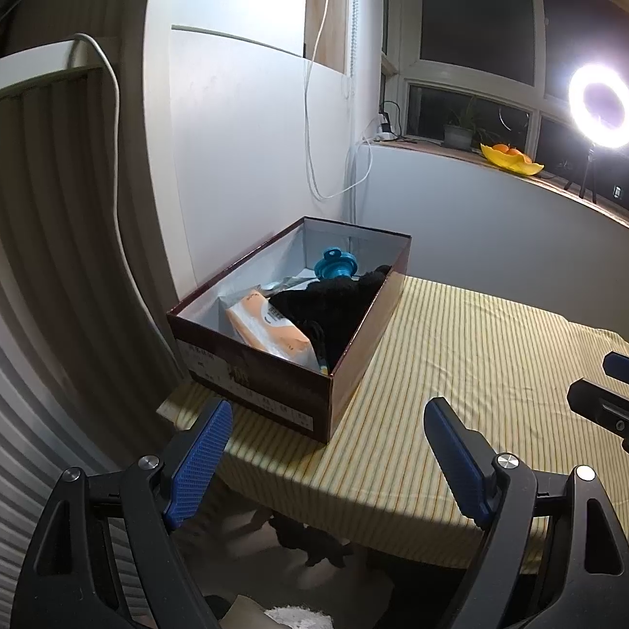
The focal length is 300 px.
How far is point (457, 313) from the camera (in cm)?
44.6
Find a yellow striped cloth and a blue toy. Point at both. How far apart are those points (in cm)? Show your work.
Yellow striped cloth: at (479, 358), depth ≈ 36.7 cm
Blue toy: at (335, 267), depth ≈ 40.2 cm
Difference across the image ≈ 23.2 cm
Depth difference = 40.2 - 36.7 = 3.5 cm
Distance = √(difference across the image² + depth difference²) = √(23.2² + 3.5²) = 23.5 cm
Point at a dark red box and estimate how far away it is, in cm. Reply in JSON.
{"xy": [262, 382], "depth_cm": 26.0}
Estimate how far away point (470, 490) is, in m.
0.067
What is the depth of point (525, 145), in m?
1.033
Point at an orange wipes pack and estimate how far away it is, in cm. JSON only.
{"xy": [269, 329], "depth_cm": 27.4}
